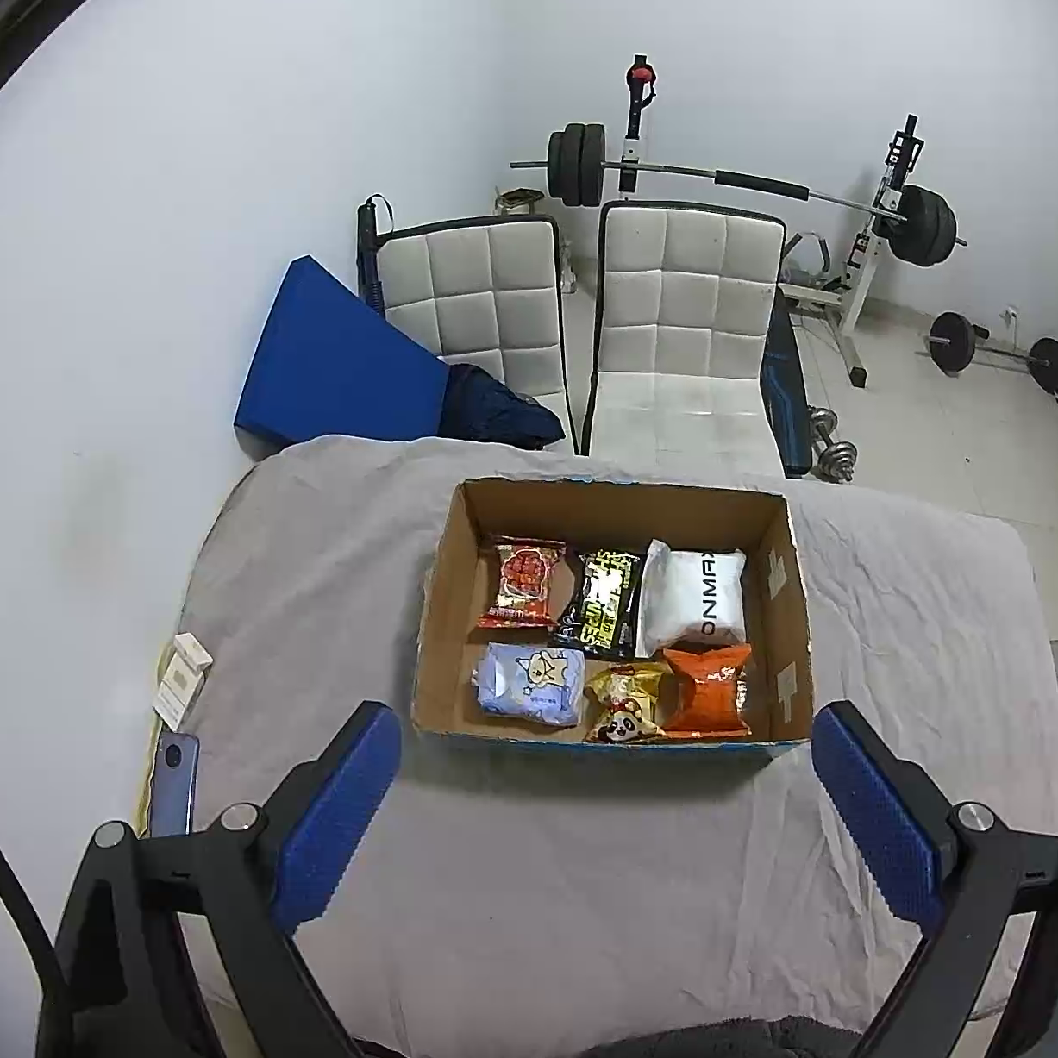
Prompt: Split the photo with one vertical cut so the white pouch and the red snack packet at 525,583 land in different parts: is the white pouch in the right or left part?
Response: Right.

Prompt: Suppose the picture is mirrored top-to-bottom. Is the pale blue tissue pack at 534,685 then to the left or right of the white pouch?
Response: Left.

